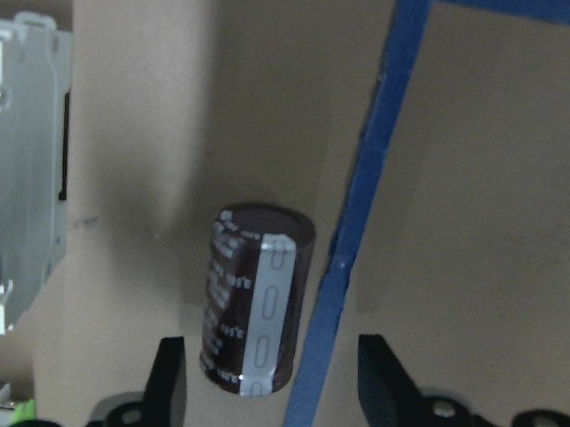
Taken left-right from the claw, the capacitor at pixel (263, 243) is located 0.4 centimeters left.
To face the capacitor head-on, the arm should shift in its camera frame up.
